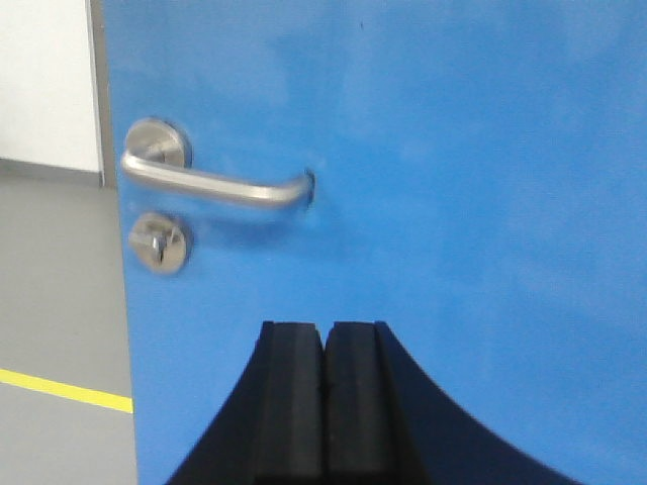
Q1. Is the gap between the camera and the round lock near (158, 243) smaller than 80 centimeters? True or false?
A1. True.

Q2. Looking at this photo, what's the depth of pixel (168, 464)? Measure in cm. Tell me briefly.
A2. The depth of pixel (168, 464) is 52.2 centimeters.

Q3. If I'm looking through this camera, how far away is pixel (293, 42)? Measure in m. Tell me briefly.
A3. From where the picture was taken, pixel (293, 42) is about 0.333 meters away.

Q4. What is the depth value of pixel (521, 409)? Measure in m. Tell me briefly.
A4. The z-distance from the camera to pixel (521, 409) is 0.400 meters.

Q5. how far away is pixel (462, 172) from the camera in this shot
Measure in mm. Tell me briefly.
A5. Pixel (462, 172) appears at a camera distance of 338 millimeters.

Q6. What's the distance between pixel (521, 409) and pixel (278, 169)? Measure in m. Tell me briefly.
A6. Between pixel (521, 409) and pixel (278, 169), the distance is 0.270 meters.

